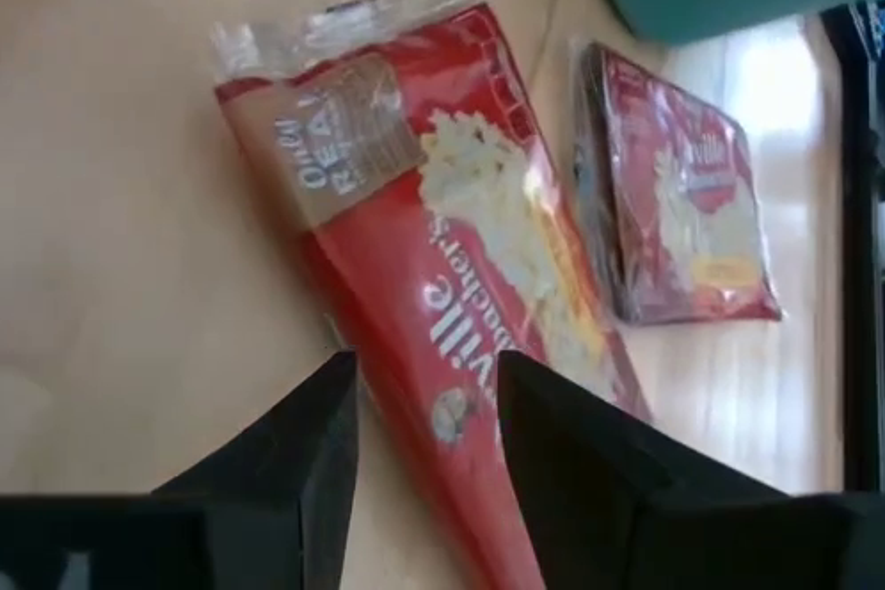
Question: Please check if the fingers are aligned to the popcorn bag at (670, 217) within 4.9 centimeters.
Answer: nope

